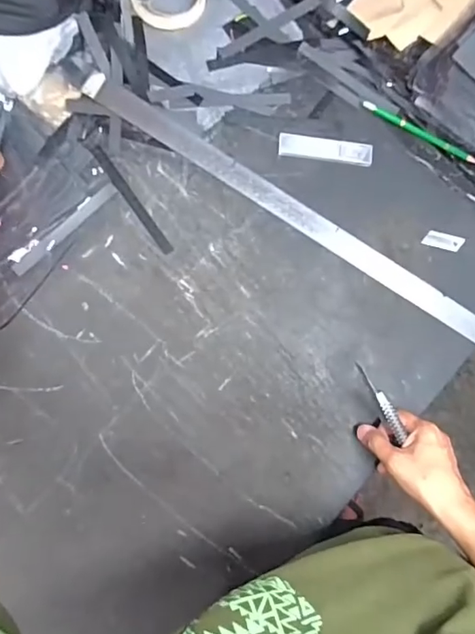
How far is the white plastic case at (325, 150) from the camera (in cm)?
59.3
